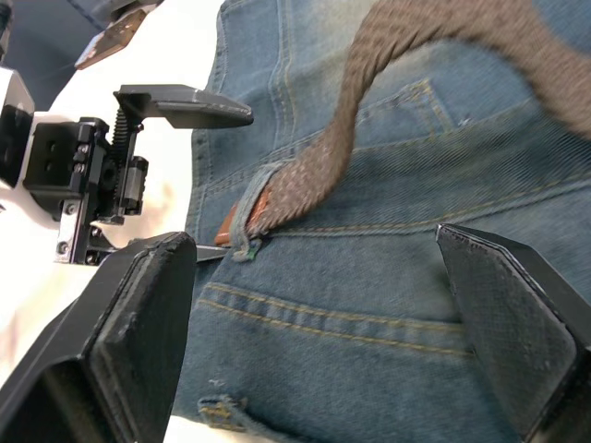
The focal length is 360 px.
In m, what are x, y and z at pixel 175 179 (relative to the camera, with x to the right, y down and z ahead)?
(-0.093, -0.030, 0.281)

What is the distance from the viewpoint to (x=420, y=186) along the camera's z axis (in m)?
0.144

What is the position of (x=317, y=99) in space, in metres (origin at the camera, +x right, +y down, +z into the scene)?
(0.014, -0.075, 0.228)

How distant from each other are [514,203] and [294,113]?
0.494 ft

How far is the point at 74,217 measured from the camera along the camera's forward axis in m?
0.178

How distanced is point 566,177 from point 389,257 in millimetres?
62

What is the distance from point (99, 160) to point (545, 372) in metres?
0.201

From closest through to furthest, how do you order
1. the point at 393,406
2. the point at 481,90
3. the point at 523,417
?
1. the point at 523,417
2. the point at 393,406
3. the point at 481,90

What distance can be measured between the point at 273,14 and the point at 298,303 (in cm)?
26.8

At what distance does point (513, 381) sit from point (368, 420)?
55 mm

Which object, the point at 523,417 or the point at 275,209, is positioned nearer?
the point at 523,417

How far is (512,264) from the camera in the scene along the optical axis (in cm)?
7.0

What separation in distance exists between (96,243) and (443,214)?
17.0cm

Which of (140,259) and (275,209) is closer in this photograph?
(140,259)

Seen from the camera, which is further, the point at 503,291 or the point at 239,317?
the point at 239,317

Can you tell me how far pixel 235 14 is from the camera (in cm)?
34.5

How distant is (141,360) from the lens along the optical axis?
64mm

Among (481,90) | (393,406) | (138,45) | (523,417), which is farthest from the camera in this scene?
(138,45)

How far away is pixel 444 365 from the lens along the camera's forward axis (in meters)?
0.105

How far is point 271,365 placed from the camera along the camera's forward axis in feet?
0.442

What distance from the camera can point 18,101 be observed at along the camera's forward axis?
0.591 ft

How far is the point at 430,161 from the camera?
14.5cm

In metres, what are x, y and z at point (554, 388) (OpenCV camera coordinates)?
(0.044, 0.029, 0.060)
